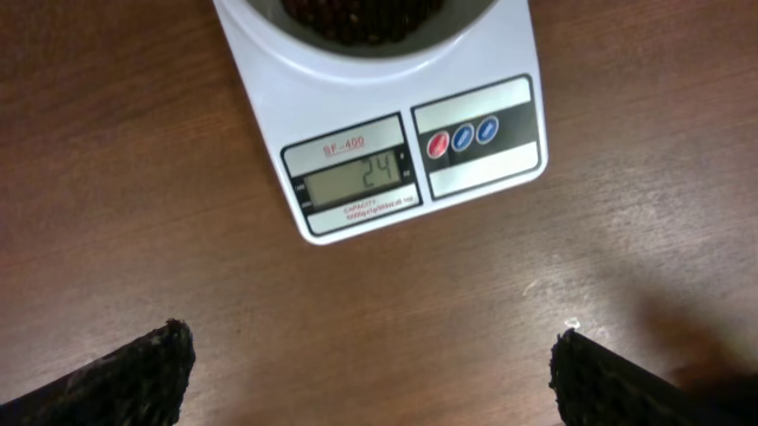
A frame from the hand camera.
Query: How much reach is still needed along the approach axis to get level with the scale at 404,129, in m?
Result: The forward distance from the fingertips along the approach axis to the scale at 404,129 is 0.138 m.
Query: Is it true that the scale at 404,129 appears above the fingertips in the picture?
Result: Yes.
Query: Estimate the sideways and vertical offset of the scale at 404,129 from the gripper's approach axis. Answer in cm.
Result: To line the gripper up with the scale at 404,129 in its own frame, it should move 1.4 cm right and 2.1 cm up.
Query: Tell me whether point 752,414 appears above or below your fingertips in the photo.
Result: Point 752,414 appears below the fingertips in the photo.
